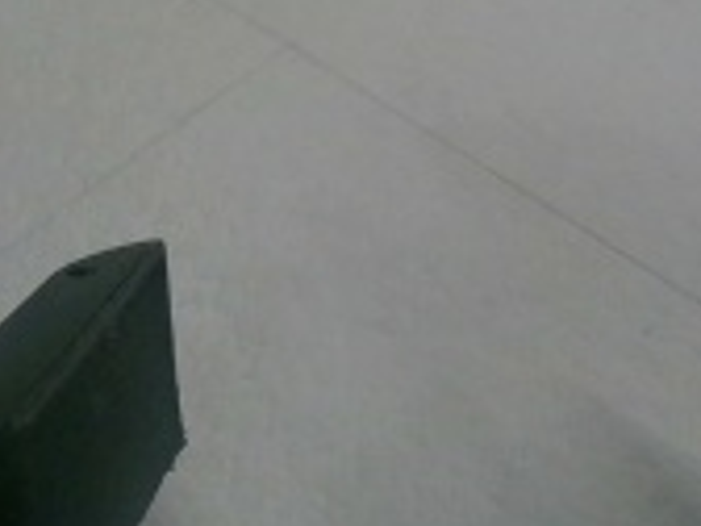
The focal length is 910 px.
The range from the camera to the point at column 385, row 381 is 14 cm.
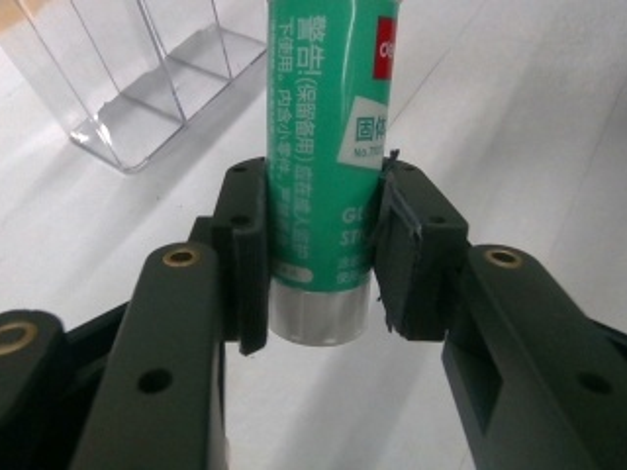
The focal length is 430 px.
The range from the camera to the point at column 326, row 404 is 15 cm.
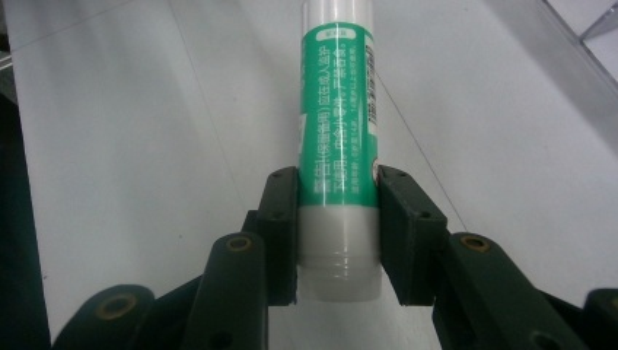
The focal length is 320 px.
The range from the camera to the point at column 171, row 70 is 18 cm.
